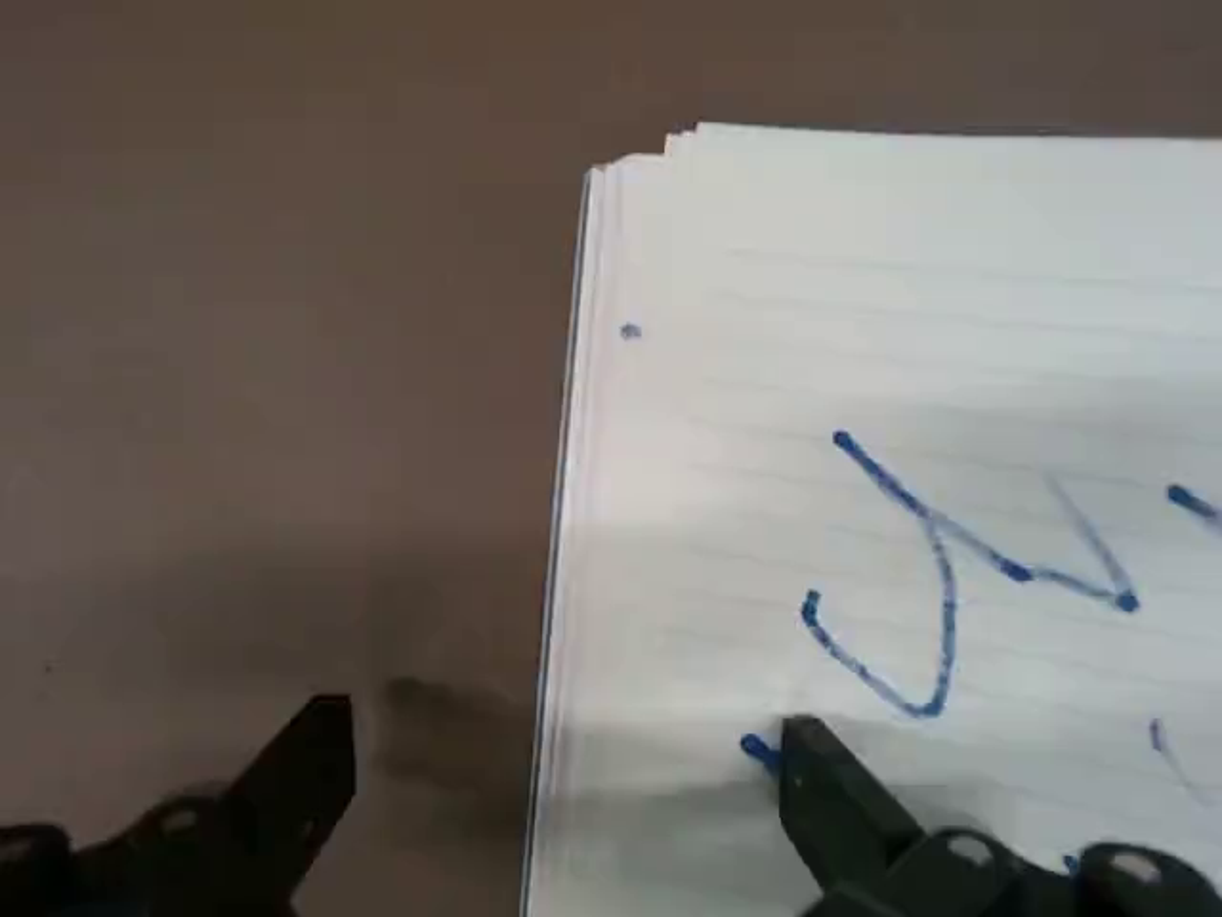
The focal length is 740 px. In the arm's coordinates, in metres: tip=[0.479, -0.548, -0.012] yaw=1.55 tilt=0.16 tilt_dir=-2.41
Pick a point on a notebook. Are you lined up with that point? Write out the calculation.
Notebook: pixel (888, 488)
Where the gripper would land: (575, 709)
Error right in the image ≈ 0.060 m
Error up in the image ≈ 0.047 m
Image right, in the arm's axes = (cos(yaw), sin(yaw)) = (cos(1.55), sin(1.55)) = (0.021, 1.000)
Image up, in the arm's axes = (-sin(yaw), cos(yaw)) = (-1.000, 0.021)
Move = error right × image right + error up × image up = 0.060 × (0.021, 1.000) + 0.047 × (-1.000, 0.021) = (-0.046, 0.061) m
New position = tip + move = (0.479, -0.548) + (-0.046, 0.061) = (0.433, -0.487) m
Distance to move = √((-0.046)² + 0.061²) = 0.076 m
Lined up (within 0.02 m)? 0.076 ≥ 0.02, so no
